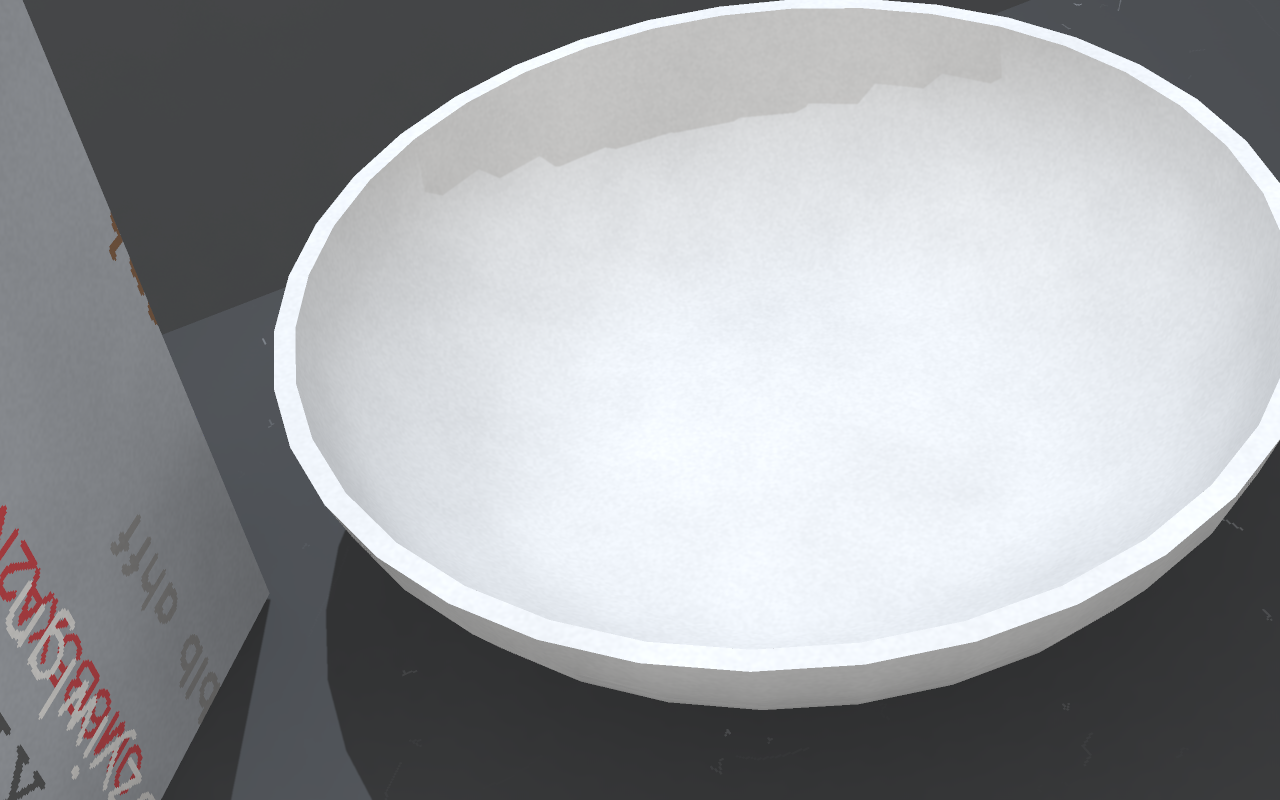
The bowl at pixel (791,349) and the spot at pixel (308,5) sit about 41 centimetres from each other.
From the spot at pixel (318,295) to the spot at pixel (345,482) it is 4 centimetres.
The camera sees the bowl at pixel (791,349) at a depth of 27 centimetres.
